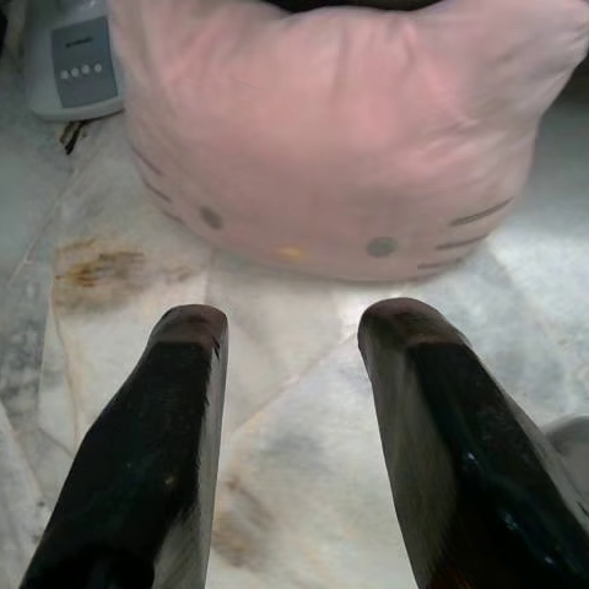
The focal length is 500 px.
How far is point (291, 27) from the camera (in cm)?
40.7
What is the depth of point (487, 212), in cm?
50.2
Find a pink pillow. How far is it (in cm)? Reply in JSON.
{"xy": [357, 129], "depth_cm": 40.9}
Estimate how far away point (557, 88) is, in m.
0.404
